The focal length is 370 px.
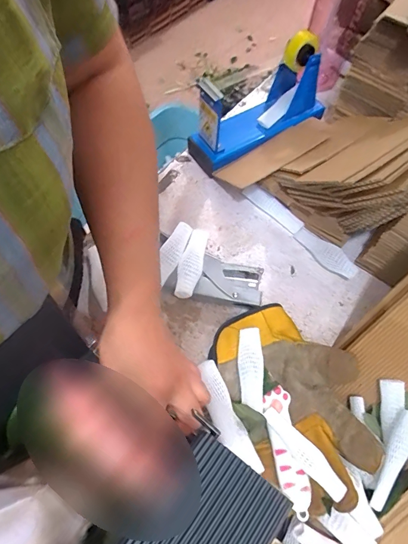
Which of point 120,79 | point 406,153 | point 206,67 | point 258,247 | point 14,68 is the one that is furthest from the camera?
point 206,67

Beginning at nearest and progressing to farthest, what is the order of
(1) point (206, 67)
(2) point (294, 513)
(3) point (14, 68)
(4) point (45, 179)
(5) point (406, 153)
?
(3) point (14, 68), (4) point (45, 179), (2) point (294, 513), (5) point (406, 153), (1) point (206, 67)

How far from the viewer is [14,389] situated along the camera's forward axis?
32.2 centimetres

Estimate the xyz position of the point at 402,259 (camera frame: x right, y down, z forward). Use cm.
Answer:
(23.2, -1.4, 43.3)

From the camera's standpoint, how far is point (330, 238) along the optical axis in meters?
0.490

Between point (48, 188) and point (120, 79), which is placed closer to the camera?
point (48, 188)

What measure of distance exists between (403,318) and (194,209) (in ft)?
0.940

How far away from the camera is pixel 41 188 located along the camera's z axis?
0.189 m

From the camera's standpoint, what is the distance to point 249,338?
0.406 meters

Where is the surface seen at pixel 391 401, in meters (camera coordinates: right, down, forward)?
(0.184, 0.126, 0.363)

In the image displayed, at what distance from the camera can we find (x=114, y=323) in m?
0.317

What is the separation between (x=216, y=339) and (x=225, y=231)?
0.154m

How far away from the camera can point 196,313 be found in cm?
44.0

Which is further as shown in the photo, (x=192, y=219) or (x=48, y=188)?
(x=192, y=219)

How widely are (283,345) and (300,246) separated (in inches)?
5.90

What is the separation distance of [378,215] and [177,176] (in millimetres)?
267

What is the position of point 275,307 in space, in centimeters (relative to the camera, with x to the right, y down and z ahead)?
(8.2, 4.1, 42.5)

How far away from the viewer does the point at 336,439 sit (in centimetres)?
36.0

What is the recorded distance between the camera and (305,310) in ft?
1.483

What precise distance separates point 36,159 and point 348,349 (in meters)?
0.342

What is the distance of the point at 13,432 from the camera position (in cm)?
31.5

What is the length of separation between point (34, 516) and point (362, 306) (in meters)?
0.396

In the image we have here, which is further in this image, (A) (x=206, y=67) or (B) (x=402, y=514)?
(A) (x=206, y=67)
